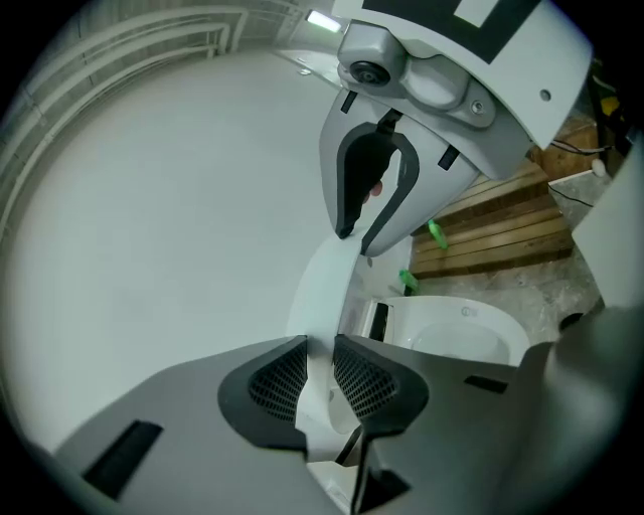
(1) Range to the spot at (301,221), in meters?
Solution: 0.69 m
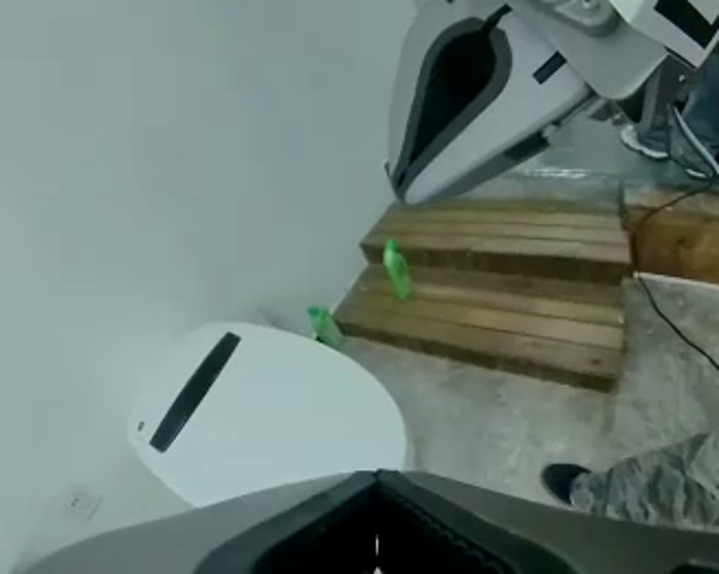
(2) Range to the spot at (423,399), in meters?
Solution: 1.05 m
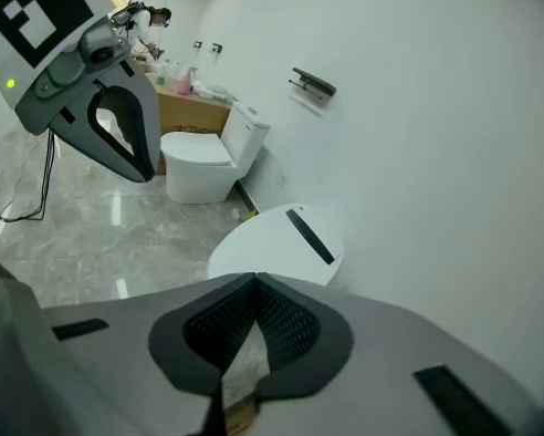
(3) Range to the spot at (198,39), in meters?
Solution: 1.91 m
